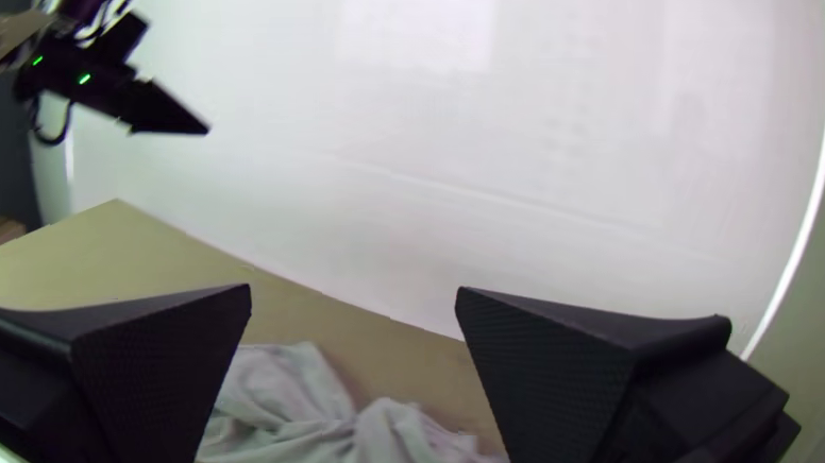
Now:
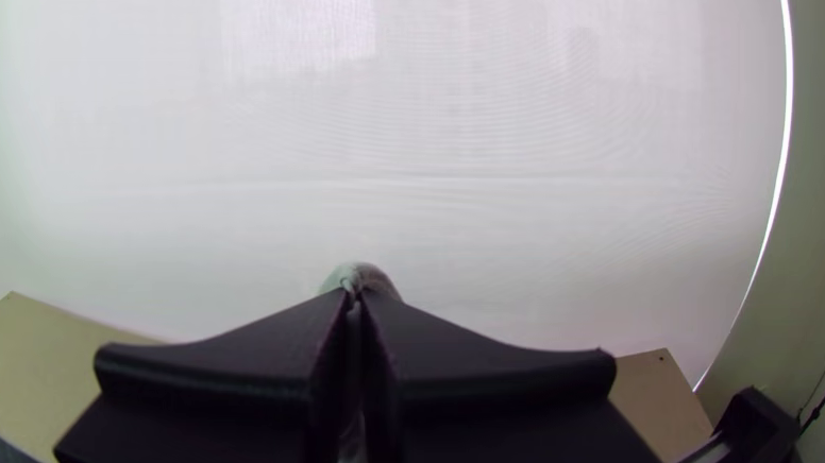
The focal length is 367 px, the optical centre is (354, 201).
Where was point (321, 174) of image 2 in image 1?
[425, 172]
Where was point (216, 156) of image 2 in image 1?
[352, 139]
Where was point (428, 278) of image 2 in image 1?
[479, 266]
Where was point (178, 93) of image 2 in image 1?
[334, 87]
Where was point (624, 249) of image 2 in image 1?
[630, 289]
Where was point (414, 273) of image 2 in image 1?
[470, 260]
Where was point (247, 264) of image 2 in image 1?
[351, 223]
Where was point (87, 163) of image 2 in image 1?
[240, 115]
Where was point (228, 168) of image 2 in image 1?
[359, 150]
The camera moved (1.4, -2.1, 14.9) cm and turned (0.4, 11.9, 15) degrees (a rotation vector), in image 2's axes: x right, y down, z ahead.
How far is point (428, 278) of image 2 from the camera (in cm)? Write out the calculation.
Match in image 1: (479, 266)
Lens distortion: small
Corrected for the turn = (479, 266) rotated by (-0.4, -11.9, -15) degrees = (411, 242)
Disparity in y = 242 − 278 = -36 px
Pixels from centre = 242 − 201 = 41 px
Depth = (focal length × move down − pixels from centre × move ahead) / disparity = (367 × (-2.1) − 41 × 14.9) / (-36) = (-770.7 − 610.9) / (-36) = -1381.6 / (-36) = 38.4 cm
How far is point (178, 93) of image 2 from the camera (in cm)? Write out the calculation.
Match in image 1: (334, 87)
Lens distortion: too large to triangulate
Depth ≈ 35.4 cm
